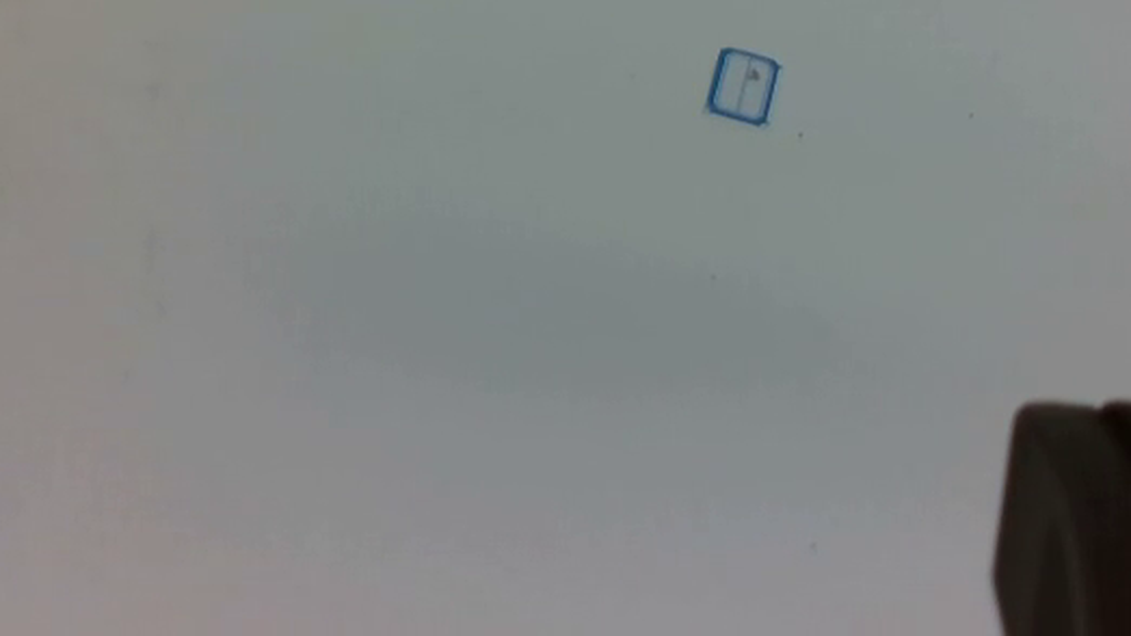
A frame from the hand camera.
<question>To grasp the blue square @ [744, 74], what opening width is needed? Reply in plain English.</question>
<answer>The blue square @ [744, 74]: about 2.4 centimetres.</answer>
